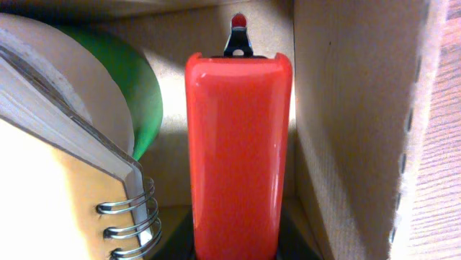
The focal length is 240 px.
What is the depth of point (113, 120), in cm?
8.3
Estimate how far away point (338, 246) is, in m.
0.093
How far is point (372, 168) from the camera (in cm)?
6.2
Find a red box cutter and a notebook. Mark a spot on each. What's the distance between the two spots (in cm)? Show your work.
Red box cutter: at (238, 85), depth ≈ 4.9 cm
Notebook: at (79, 175), depth ≈ 6.2 cm
Gap in the image plane ≈ 4.8 cm
Depth gap = 6.2 - 4.9 = 1.3 cm
Distance = sqrt(gap in the image plane^2 + depth gap^2) = sqrt(4.8^2 + 1.3^2) = 5.0 cm
